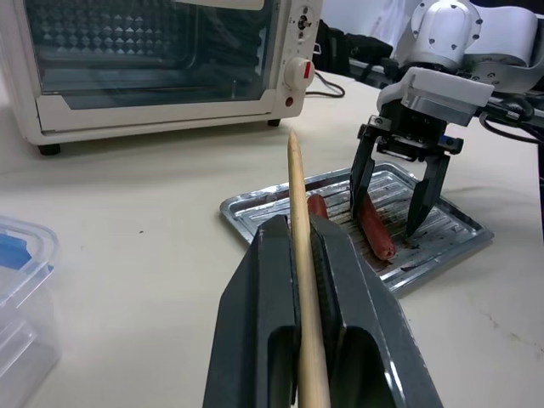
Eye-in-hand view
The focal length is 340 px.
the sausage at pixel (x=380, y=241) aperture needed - 0.018 m
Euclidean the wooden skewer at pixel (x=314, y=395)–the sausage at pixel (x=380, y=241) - 0.232 m
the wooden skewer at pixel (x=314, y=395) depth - 0.058 m
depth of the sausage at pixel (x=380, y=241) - 0.276 m
